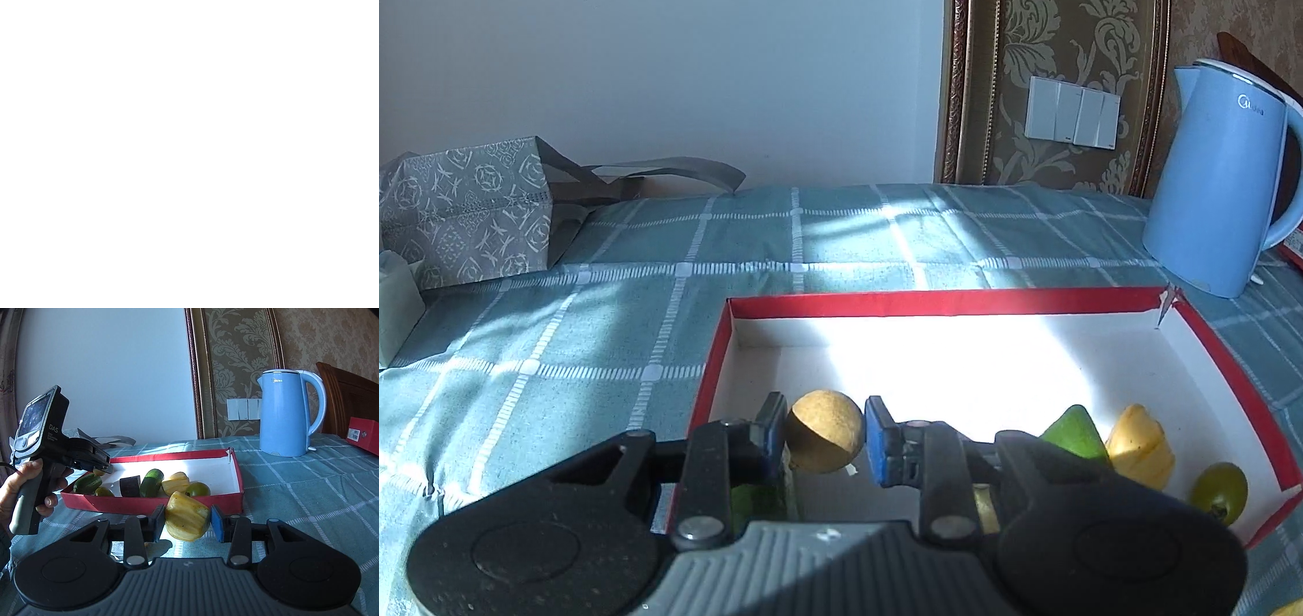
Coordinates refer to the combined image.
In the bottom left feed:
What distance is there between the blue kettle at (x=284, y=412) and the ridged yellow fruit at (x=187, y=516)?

Approx. 0.399 m

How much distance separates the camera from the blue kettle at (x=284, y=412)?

Approx. 0.392 m

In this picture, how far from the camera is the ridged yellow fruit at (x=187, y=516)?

Approx. 0.132 m

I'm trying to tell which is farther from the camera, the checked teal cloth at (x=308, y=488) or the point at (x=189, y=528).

The checked teal cloth at (x=308, y=488)

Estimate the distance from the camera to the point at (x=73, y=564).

Approx. 0.046 m

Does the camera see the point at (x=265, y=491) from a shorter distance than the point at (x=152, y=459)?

Yes

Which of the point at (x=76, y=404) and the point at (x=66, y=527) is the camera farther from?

The point at (x=76, y=404)

